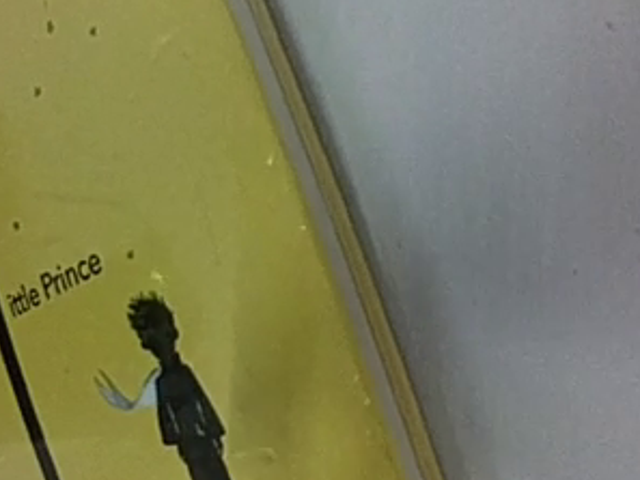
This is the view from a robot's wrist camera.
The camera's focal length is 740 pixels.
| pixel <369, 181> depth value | 5 inches. |
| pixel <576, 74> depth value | 4 inches. |
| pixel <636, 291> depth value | 4 inches. |
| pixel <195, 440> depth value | 5 inches. |
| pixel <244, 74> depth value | 5 inches. |
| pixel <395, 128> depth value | 5 inches. |
